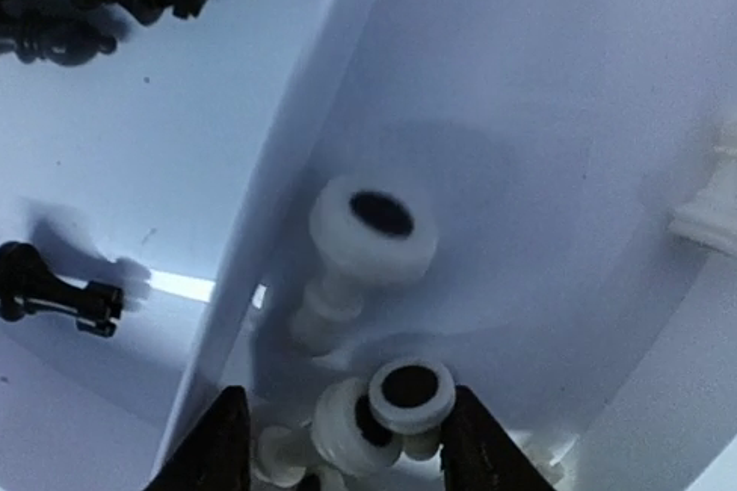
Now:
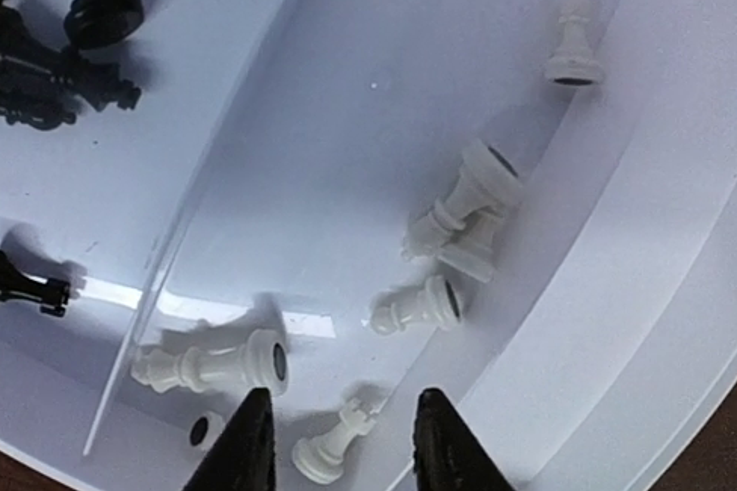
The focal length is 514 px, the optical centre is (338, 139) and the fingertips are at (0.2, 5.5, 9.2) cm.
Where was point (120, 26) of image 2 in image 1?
out of view
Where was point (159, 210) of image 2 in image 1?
[238, 169]
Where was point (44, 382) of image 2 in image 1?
[93, 419]
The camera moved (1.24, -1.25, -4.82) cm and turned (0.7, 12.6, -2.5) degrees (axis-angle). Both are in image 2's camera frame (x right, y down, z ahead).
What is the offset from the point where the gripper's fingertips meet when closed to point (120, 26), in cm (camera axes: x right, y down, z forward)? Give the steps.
Match in image 1: out of view, so can't triangulate
Estimated depth ≈ 11.3 cm
Right of the camera ≈ -5.2 cm
Down from the camera ≈ -2.7 cm
Offset = (right, down, depth) - fingertips = (-5.2, -2.7, 11.3) - (0.2, 5.5, 9.2) = (-5.4, -8.2, 2.1) cm
If I closed now, would that point be between the fingertips? no
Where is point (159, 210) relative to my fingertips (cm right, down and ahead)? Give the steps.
Match in image 1: (238, 169)
Lens distortion: too large to triangulate
Estimated depth ≈ 13.1 cm
Right of the camera ≈ -4.8 cm
Down from the camera ≈ 1.9 cm
Offset = (right, down, depth) - fingertips = (-4.8, 1.9, 13.1) - (0.2, 5.5, 9.2) = (-5.0, -3.6, 3.9) cm
If I closed now, would that point be between the fingertips? no
